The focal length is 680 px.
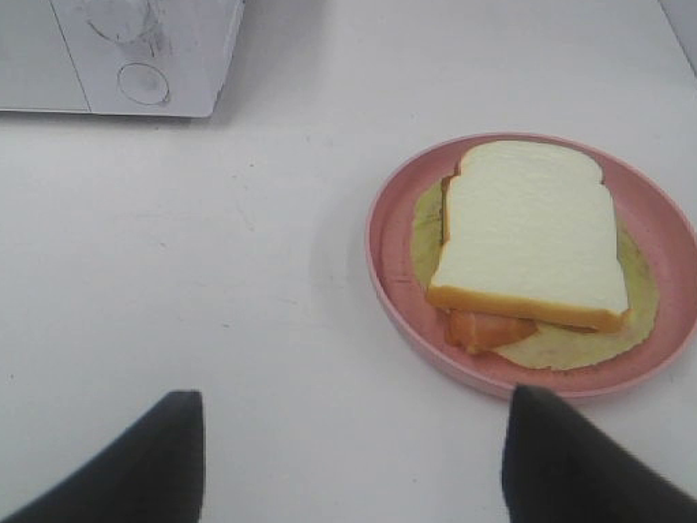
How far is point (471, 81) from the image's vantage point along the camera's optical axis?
58.4 cm

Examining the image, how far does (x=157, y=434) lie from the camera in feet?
0.318

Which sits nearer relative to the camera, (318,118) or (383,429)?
(383,429)

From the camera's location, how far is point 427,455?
1.217 ft

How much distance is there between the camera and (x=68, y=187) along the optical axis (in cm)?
50.2

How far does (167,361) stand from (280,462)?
0.095 meters

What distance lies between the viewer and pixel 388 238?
45.1 cm

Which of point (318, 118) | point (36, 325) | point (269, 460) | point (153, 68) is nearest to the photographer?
point (269, 460)

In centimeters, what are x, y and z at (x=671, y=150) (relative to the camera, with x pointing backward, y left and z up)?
(-52.7, -24.9, 8.5)

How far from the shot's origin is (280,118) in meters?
0.551

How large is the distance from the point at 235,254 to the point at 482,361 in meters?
0.180

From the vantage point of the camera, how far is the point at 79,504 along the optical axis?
0.080 metres

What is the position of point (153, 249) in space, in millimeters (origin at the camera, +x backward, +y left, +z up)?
(-464, 132, 8)

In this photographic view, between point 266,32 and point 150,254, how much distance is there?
27.1 centimetres

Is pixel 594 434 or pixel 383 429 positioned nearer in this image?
pixel 594 434

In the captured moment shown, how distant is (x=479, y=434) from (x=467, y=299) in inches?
2.95

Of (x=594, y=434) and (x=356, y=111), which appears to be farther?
(x=356, y=111)

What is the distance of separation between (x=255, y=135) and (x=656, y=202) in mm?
296

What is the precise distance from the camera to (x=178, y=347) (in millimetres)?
414

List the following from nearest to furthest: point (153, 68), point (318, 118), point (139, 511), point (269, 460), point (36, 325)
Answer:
point (139, 511) → point (269, 460) → point (36, 325) → point (153, 68) → point (318, 118)

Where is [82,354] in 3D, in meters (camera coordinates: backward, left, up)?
(-0.412, 0.159, -0.055)

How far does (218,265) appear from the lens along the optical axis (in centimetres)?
45.5

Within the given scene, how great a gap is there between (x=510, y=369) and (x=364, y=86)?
0.294 metres
